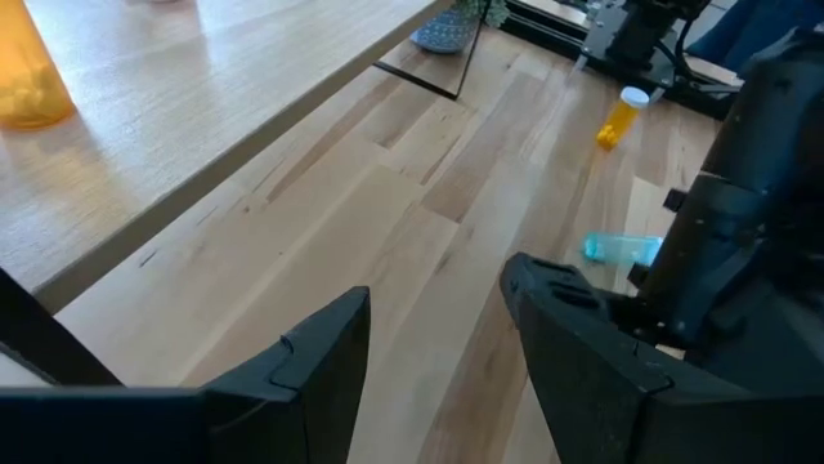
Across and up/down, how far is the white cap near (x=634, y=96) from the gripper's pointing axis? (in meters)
0.209 to the right, then 0.045 up
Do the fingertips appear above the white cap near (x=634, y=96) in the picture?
no
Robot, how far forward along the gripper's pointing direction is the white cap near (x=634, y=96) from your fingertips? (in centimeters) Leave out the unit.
34.3
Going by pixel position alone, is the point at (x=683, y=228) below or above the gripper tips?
above
